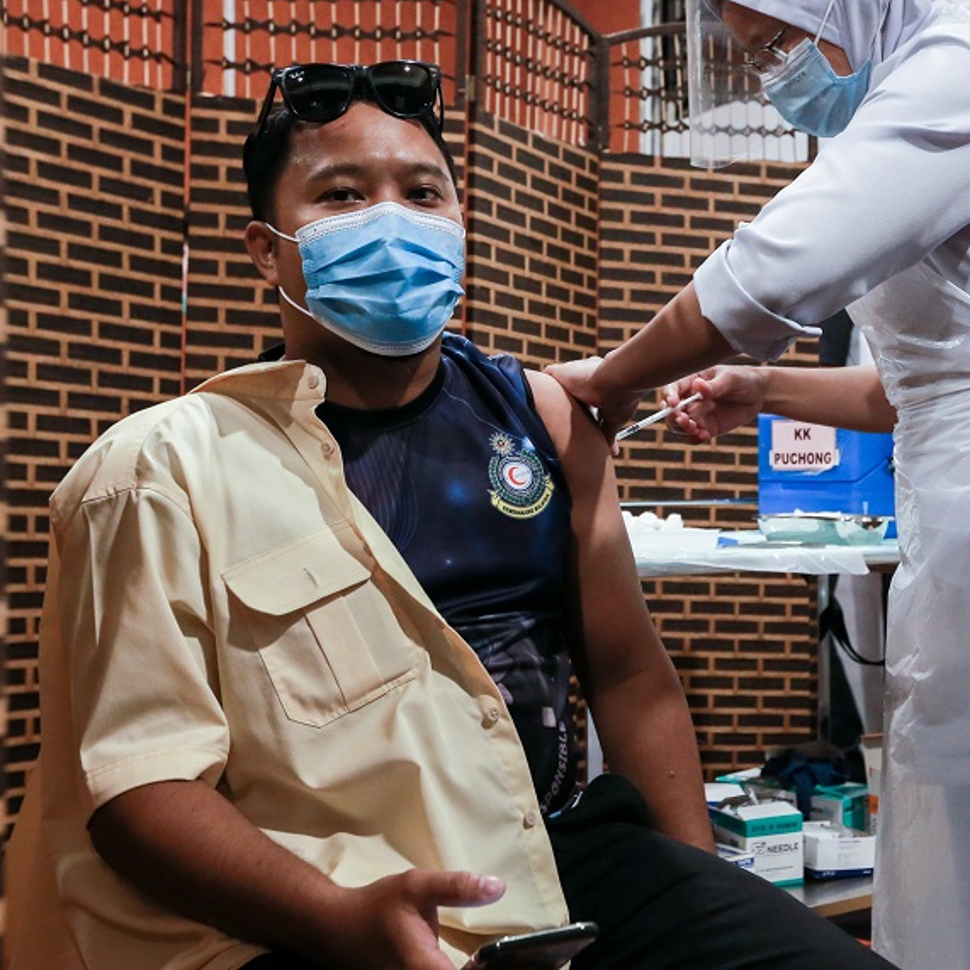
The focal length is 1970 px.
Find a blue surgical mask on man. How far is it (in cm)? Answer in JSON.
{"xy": [381, 276], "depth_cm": 151.3}
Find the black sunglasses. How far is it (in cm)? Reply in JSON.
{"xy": [347, 82], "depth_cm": 153.3}
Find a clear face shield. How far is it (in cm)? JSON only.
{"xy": [733, 60], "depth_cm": 179.3}
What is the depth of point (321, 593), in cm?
133.7
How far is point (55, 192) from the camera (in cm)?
276.5
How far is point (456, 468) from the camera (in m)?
1.484
